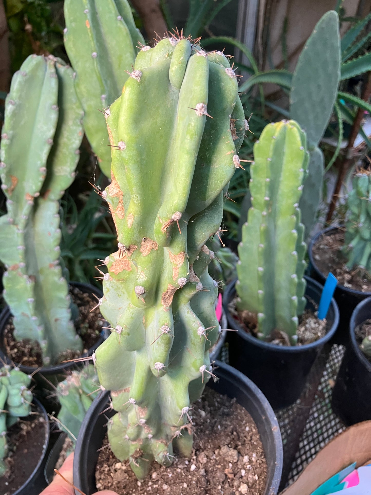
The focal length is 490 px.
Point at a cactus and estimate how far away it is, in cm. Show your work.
Position in the image: (164, 244)
Opposite edges: (143, 476), (182, 39)
Span in the image = √((182 − 143)² + (476 − 39)²) = 439 px
True span ≈ 28.0 cm
Depth = focal length × true span ÷ span in the image = 490 × 28.0 ÷ 439 = 31.3 cm
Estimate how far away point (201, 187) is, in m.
0.304
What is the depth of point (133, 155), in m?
0.286
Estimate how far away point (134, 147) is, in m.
0.285
